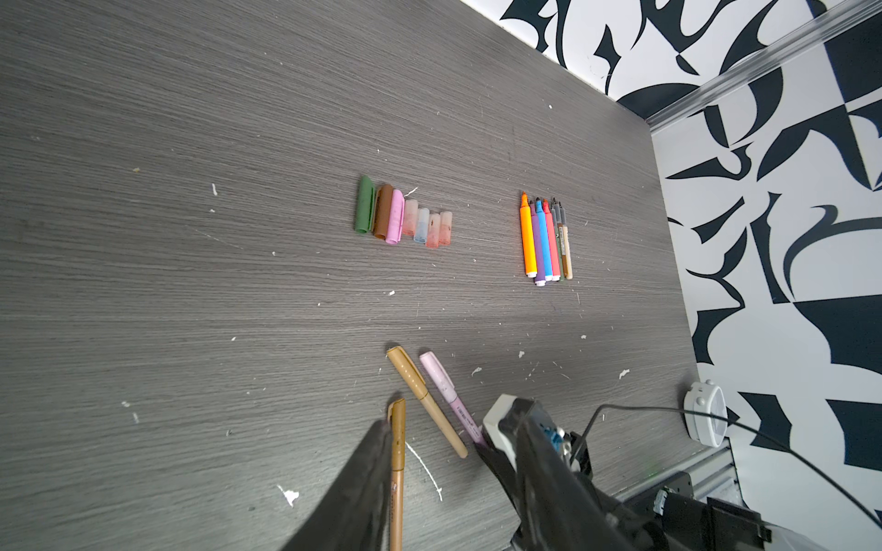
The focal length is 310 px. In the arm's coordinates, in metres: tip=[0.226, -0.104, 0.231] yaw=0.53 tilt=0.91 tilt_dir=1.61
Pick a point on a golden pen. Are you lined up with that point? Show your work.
Golden pen: pixel (399, 358)
Going straight down, the gripper lands at: (320, 392)
Gap right in the picture ≈ 0.072 m
Gap up in the picture ≈ 0.028 m
Picture right, in the arm's axes = (cos(yaw), sin(yaw)) = (cos(0.53), sin(0.53)) = (0.863, 0.506)
Picture up, in the arm's axes = (-sin(yaw), cos(yaw)) = (-0.506, 0.863)
Move = gap right * picture right + gap up * picture up = 0.072 * (0.863, 0.506) + 0.028 * (-0.506, 0.863) = (0.048, 0.061) m
Goal = tip + move = (0.226, -0.104) + (0.048, 0.061) = (0.274, -0.043) m
Length of the move = sqrt(0.048^2 + 0.061^2) = 0.078 m
Lined up (within 0.02 m)? 0.078 >= 0.02, so no
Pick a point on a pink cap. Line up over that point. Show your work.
Pink cap: pixel (396, 211)
Going straight down, the gripper lands at: (320, 392)
Gap right in the picture ≈ 0.058 m
Gap up in the picture ≈ 0.174 m
Picture right, in the arm's axes = (cos(yaw), sin(yaw)) = (cos(0.53), sin(0.53)) = (0.863, 0.506)
Picture up, in the arm's axes = (-sin(yaw), cos(yaw)) = (-0.506, 0.863)
Move = gap right * picture right + gap up * picture up = 0.058 * (0.863, 0.506) + 0.174 * (-0.506, 0.863) = (-0.038, 0.180) m
Goal = tip + move = (0.226, -0.104) + (-0.038, 0.180) = (0.188, 0.076) m
Length of the move = sqrt((-0.038)^2 + 0.180^2) = 0.184 m
Already lined up (within 0.02 m)? 0.184 >= 0.02, so no
